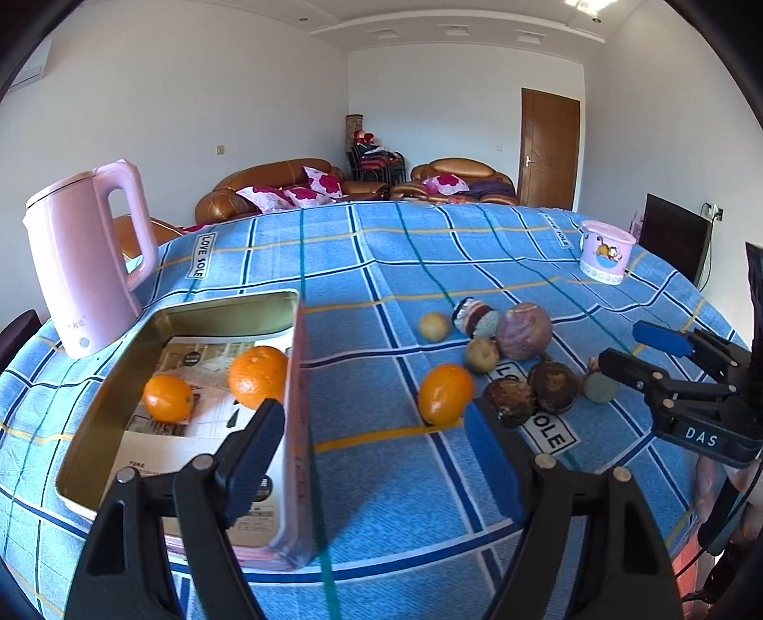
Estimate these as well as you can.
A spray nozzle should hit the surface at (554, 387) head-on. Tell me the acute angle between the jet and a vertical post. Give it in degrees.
29 deg
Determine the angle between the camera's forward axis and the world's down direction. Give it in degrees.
58 deg
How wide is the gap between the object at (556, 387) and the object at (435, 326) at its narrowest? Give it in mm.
79 mm
